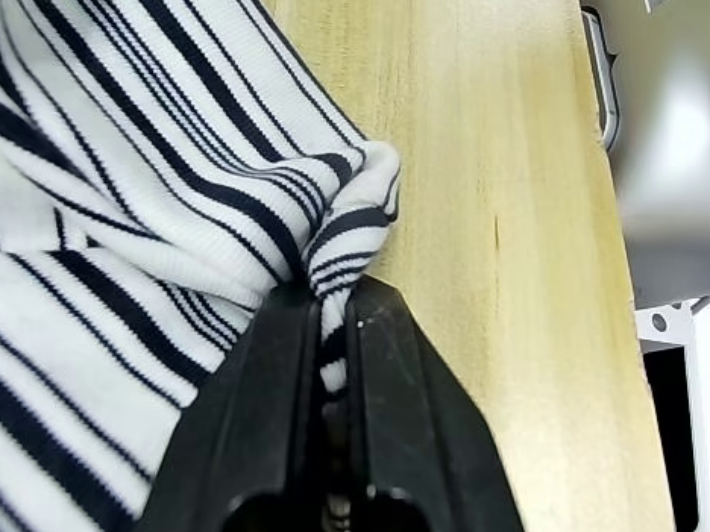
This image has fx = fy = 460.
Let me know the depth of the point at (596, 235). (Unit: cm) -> 13.0 cm.
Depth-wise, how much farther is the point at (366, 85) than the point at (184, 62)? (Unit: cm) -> 2.3 cm.
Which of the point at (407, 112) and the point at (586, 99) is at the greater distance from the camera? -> The point at (586, 99).
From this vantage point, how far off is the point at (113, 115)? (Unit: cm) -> 9.2 cm.
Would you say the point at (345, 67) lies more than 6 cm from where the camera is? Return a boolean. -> True
